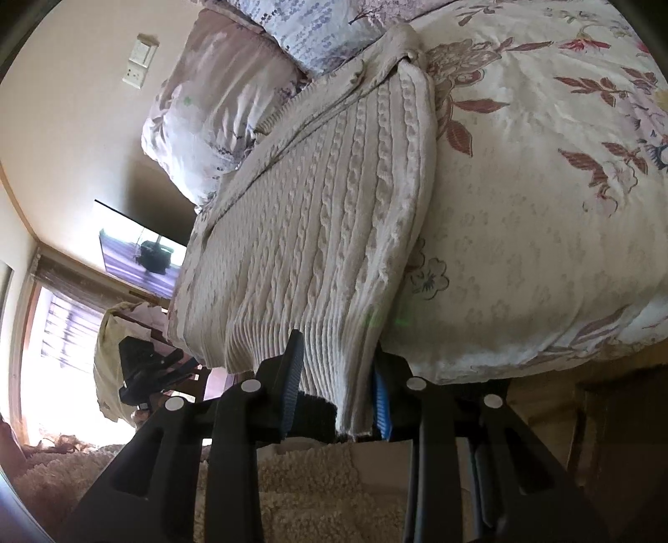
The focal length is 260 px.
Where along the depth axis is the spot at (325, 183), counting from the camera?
about 0.208 m
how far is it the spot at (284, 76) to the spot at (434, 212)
about 0.473 m
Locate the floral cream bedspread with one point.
(542, 208)
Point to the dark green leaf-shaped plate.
I'd need a view that shows the dark green leaf-shaped plate, and this one doesn't.
